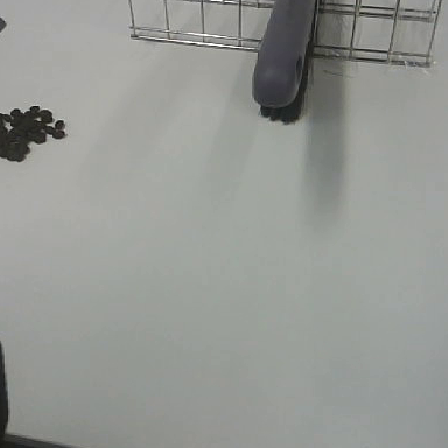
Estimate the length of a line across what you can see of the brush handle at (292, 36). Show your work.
Actual span ≈ 2.8 cm
Edge pixels: (266, 30), (308, 41)
Span in pixels = √((308 − 266)² + (41 − 30)²) = 43 px
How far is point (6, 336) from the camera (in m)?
0.38
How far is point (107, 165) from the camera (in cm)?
48.2
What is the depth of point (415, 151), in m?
0.49
